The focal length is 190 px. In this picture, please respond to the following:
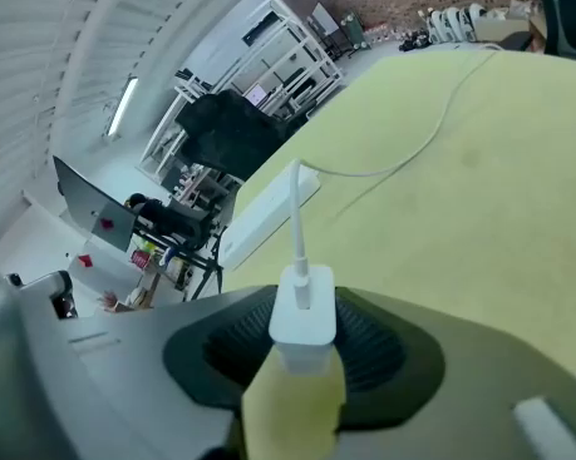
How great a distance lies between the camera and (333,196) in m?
0.239

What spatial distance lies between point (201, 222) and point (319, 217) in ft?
6.225

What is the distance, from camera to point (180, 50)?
2266mm

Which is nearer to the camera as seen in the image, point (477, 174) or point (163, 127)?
point (477, 174)

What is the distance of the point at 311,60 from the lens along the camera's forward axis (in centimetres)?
302.1

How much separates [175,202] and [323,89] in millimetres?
3094

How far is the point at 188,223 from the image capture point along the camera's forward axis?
1815mm

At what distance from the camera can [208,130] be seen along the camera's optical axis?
924mm

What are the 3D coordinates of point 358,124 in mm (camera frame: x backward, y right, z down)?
(-279, 120, -179)

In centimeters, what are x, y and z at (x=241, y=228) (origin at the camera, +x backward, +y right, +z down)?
(-32.6, -8.0, -0.1)

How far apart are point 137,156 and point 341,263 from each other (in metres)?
4.993

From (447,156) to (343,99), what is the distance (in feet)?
1.151

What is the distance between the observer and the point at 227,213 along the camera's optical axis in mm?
3021

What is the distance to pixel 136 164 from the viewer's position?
3.351 metres

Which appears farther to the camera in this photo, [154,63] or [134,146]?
[134,146]

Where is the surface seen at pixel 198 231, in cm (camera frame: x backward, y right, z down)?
(-186.7, -89.7, 3.2)

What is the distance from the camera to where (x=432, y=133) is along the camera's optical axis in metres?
0.160

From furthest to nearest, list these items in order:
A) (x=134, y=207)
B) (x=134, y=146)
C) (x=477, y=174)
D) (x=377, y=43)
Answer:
(x=134, y=146) > (x=377, y=43) > (x=134, y=207) > (x=477, y=174)

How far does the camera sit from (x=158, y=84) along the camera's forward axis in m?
2.720

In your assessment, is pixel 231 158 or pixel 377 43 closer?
pixel 231 158

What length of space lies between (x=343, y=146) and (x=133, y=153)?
193.94 inches

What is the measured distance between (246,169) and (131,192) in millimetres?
3493

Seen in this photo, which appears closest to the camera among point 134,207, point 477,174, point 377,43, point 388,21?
point 477,174
